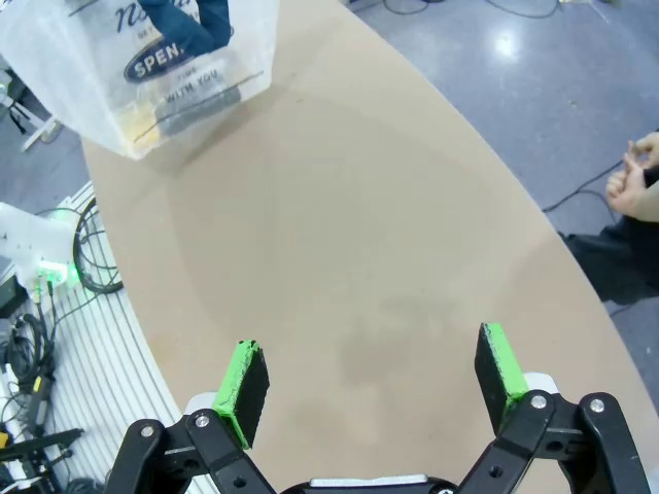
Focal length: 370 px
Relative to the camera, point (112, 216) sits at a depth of 0.586 m.
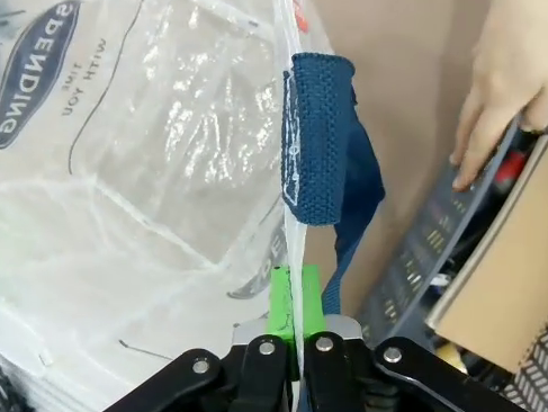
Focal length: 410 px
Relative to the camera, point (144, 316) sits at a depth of 0.444 m.
